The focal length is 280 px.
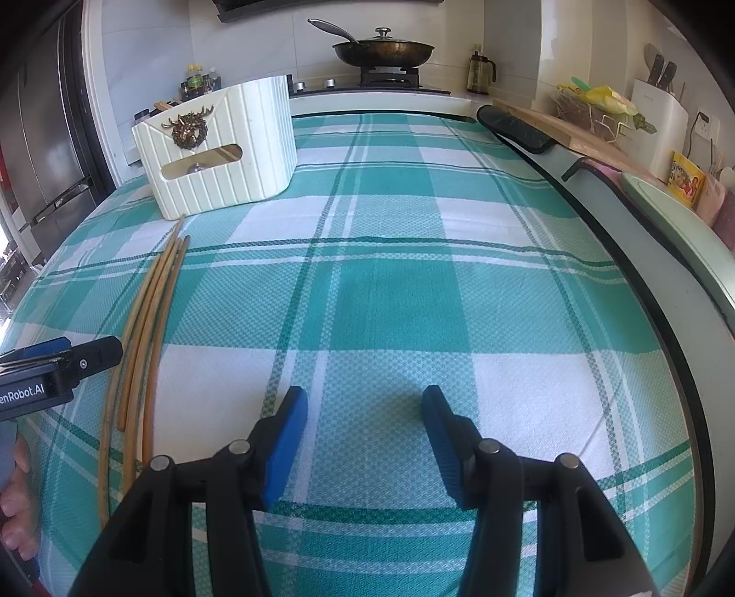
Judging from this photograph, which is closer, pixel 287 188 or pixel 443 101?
pixel 287 188

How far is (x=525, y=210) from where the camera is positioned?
236 millimetres

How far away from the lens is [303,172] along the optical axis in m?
0.301

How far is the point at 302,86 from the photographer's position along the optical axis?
1.934ft

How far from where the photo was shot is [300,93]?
22.44 inches

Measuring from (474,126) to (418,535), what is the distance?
701 millimetres

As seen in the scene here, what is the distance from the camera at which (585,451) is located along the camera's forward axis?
3.77 inches

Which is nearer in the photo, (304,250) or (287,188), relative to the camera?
(304,250)

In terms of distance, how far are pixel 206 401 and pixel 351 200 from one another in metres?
0.205

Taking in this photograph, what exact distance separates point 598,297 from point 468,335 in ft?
0.412

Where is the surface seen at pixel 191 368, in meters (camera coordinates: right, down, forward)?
(-0.097, 0.029, 0.138)

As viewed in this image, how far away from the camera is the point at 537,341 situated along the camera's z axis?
13.9cm

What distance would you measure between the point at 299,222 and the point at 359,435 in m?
0.178

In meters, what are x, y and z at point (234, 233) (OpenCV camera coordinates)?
(-0.112, -0.073, 0.222)

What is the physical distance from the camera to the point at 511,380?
12.6 centimetres

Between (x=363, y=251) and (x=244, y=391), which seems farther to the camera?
(x=363, y=251)

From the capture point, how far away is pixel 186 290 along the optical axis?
0.588 feet
